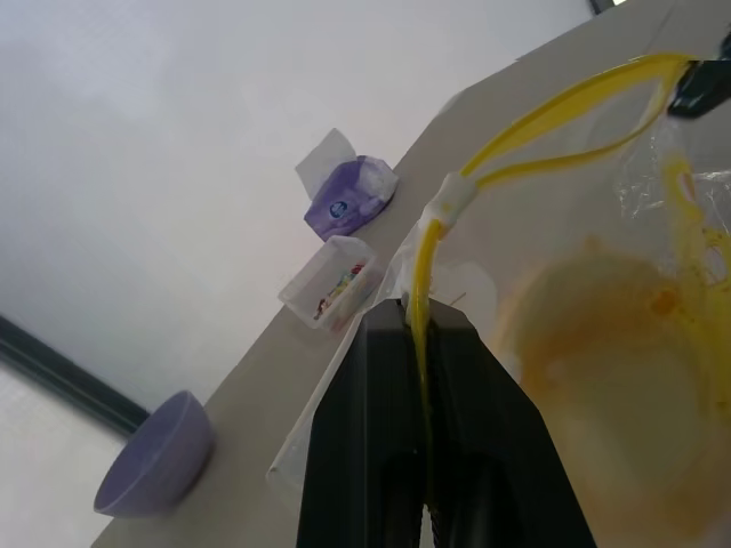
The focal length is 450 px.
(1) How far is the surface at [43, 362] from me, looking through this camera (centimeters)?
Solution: Approx. 72.3 centimeters.
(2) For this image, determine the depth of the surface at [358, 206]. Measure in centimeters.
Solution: Approx. 70.5 centimeters.
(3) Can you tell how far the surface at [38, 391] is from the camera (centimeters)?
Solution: Approx. 72.3 centimeters.
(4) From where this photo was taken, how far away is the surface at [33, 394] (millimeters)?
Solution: Approx. 721 millimeters.
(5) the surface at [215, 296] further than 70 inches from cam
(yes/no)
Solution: No.
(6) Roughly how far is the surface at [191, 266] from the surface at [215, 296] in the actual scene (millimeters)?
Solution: Approx. 70 millimeters.
